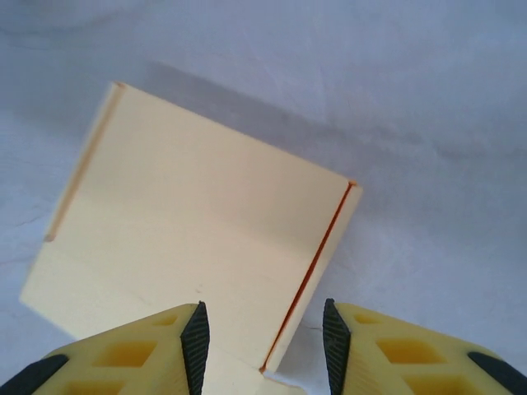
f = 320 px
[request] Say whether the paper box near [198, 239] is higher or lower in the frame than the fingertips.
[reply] higher
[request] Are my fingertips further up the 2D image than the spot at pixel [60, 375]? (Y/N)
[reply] Y
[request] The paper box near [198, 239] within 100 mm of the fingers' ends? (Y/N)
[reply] Y
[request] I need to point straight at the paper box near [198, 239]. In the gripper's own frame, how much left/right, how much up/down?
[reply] 33 mm to the left, 21 mm down
